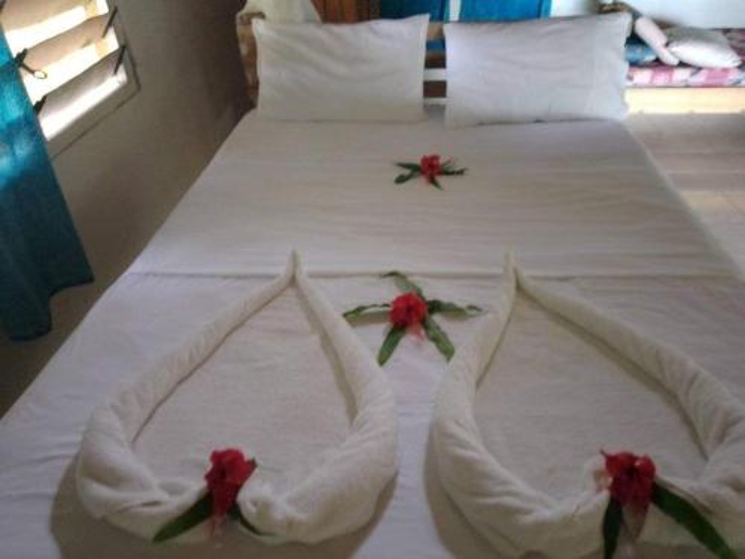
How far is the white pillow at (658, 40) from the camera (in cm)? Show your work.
Edges: (635, 19), (677, 64)
Real size ≈ 28.8 cm
Size in the image = √((677 − 635)² + (64 − 19)²) = 62 px
Focal length ≈ 520 px
Depth = focal length × real size / size in the image = 520 × 28.8 / 62 = 241.5 cm
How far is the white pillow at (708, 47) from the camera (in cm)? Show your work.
Edges: (667, 47), (739, 57)
Real size ≈ 32.9 cm
Size in the image = √((739 − 667)² + (57 − 47)²) = 73 px
Depth = focal length × real size / size in the image = 520 × 32.9 / 73 = 234.4 cm
